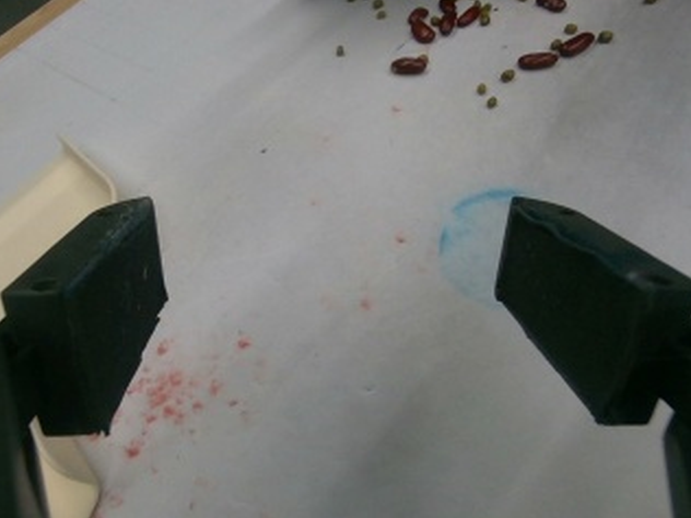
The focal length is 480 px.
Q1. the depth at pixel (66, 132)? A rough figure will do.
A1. Close to 27 cm.

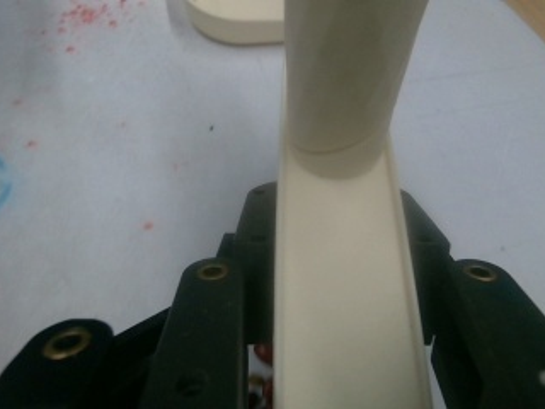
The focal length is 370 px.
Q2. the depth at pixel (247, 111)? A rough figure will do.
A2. Close to 21 cm.

